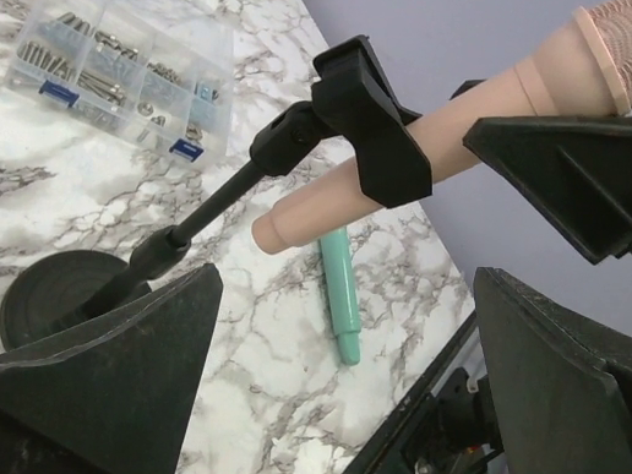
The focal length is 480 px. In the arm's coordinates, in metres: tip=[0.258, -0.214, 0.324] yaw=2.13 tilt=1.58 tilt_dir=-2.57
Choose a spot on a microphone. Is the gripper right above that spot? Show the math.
Microphone: pixel (625, 48)
Where the gripper would land: (40, 466)
Offset right in the picture ≈ 0.053 m
Offset up in the picture ≈ 0.083 m
Picture right, in the arm's axes = (cos(yaw), sin(yaw)) = (cos(2.13), sin(2.13)) = (-0.531, 0.848)
Picture up, in the arm's axes = (-sin(yaw), cos(yaw)) = (-0.848, -0.531)
Move = offset right · picture right + offset up · picture up = 0.053 · (-0.531, 0.848) + 0.083 · (-0.848, -0.531) = (-0.099, 0.001) m
New position = tip + move = (0.258, -0.214) + (-0.099, 0.001) = (0.159, -0.213) m
Distance to move = √((-0.099)² + 0.001²) = 0.099 m
Lined up (within 0.02 m)? 0.099 ≥ 0.02, so no
